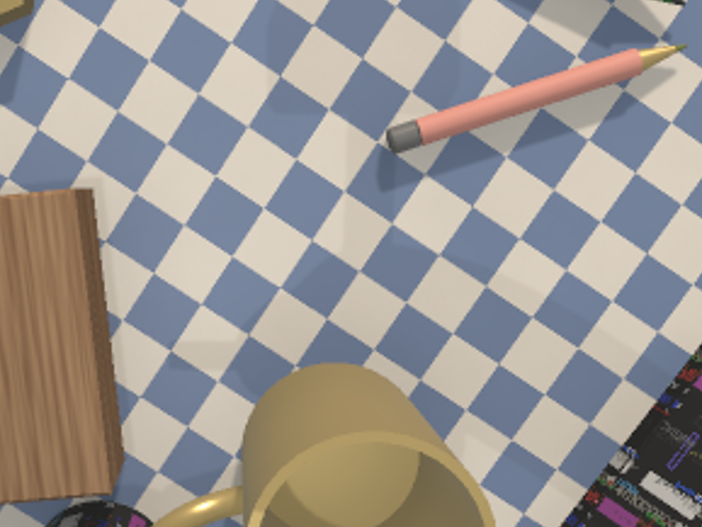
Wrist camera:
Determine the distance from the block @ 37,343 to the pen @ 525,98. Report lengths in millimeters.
Close to 183 millimeters.

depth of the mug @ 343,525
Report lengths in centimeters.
Close to 36.2 centimeters.

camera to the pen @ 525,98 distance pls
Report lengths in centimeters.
35.2 centimeters.

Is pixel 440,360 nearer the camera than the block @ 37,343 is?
nope

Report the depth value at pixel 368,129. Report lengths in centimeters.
Somewhere near 35.6 centimeters.

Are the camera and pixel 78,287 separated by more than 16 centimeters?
yep

